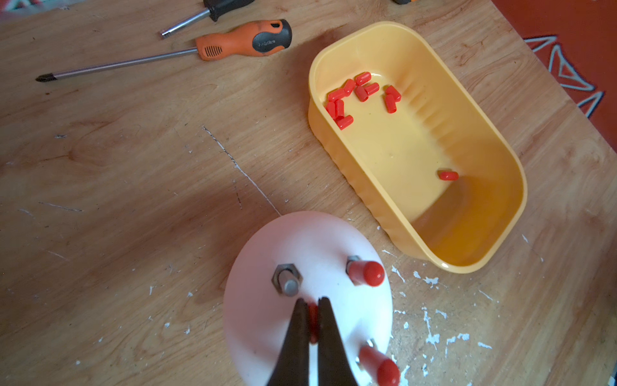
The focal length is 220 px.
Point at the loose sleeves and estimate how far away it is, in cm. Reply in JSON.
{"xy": [362, 88], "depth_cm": 28.2}
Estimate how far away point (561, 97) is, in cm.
39.9
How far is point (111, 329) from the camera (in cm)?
17.9
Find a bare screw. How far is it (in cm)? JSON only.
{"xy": [288, 285], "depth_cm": 10.3}
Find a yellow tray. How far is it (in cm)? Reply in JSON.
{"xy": [350, 174], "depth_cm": 23.4}
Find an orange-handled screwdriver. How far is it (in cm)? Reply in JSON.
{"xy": [243, 40], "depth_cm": 24.7}
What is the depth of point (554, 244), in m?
0.308
